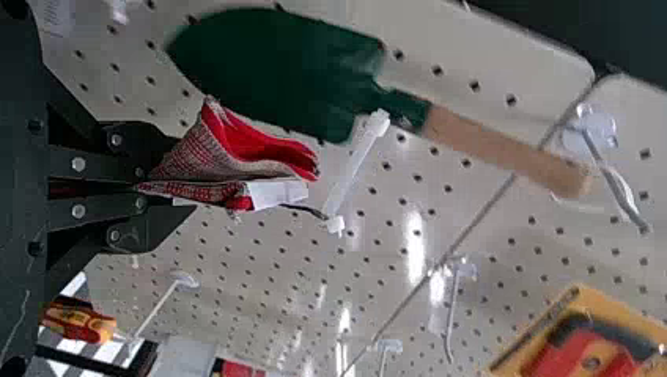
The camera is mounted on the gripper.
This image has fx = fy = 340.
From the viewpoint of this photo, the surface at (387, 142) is 0.28 meters away.
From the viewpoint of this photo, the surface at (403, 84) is 0.25 meters away.
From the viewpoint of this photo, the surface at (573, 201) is 0.28 meters away.
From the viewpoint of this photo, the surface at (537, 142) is 0.25 meters away.
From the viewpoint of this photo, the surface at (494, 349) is 0.42 meters away.
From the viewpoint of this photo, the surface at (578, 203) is 0.28 meters away.
